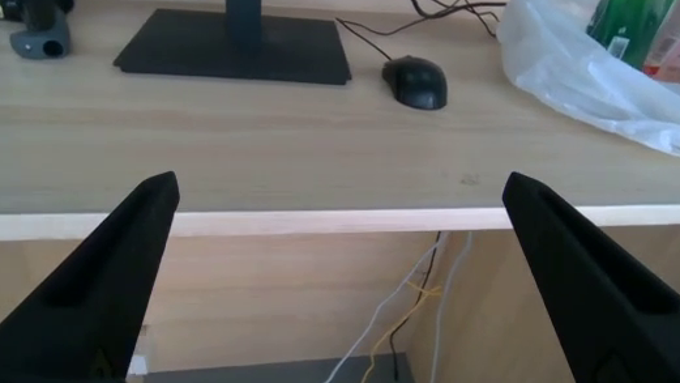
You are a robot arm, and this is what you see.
**Please determine how far apart the point at <420, 305> and the point at <507, 303> are. In mm, please. Answer in JSON.**
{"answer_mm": 319}

**Order the point at <561, 266> and the point at <420, 305> by distance to the camera: which is closest? Answer in JSON.**
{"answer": "point at <561, 266>"}

**What's the z-distance of the point at <373, 332> from the camera (mm)? Answer in JSON.**
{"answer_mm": 1146}

